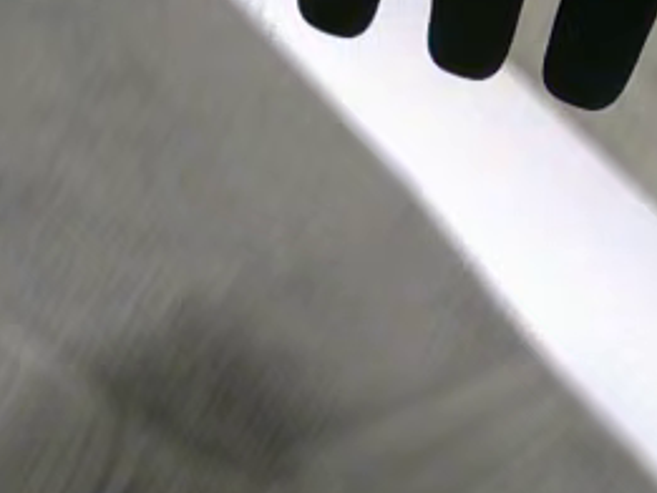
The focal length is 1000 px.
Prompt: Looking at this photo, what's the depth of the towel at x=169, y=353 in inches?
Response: 11.8 inches

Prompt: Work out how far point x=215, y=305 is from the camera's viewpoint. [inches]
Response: 12.9 inches

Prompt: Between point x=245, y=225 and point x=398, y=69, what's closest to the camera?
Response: point x=245, y=225

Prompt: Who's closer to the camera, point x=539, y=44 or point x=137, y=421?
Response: point x=137, y=421

